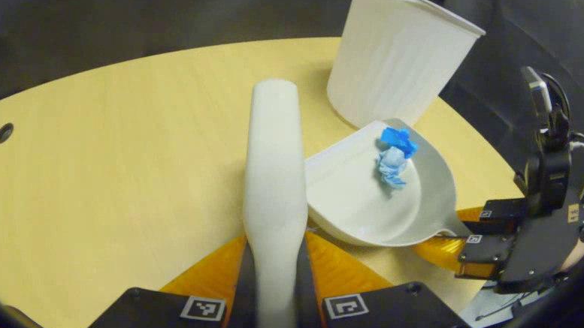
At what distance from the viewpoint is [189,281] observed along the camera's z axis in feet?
0.313

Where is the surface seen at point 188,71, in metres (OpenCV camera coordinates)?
(-0.217, -0.215, 0.434)

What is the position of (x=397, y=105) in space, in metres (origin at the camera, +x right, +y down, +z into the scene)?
(0.166, -0.097, 0.339)

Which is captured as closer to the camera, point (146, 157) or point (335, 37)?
point (146, 157)

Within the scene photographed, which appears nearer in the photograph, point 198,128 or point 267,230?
point 267,230

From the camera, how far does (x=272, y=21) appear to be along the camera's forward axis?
53.5 centimetres

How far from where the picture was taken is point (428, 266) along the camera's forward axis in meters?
0.280

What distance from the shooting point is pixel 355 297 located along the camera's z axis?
0.081m

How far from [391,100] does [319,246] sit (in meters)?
0.288

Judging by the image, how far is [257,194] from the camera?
0.134m

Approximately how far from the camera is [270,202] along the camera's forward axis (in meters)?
0.132

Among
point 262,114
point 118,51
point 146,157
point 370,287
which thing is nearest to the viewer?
point 370,287

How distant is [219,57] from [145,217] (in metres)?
0.433

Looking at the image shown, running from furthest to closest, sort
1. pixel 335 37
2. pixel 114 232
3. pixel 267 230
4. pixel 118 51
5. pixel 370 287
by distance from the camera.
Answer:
pixel 335 37
pixel 118 51
pixel 114 232
pixel 267 230
pixel 370 287

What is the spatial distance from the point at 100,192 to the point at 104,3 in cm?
44.2

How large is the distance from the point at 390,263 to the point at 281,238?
0.234 m

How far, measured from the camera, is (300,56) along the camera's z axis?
0.558 m

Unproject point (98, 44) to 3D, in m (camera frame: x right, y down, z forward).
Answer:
(-0.433, -0.284, 0.342)

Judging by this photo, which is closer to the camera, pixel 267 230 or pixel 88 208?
pixel 267 230

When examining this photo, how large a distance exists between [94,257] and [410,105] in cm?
49.8

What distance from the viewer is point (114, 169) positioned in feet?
0.890

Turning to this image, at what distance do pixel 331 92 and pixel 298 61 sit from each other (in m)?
0.192

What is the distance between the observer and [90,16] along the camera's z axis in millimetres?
275
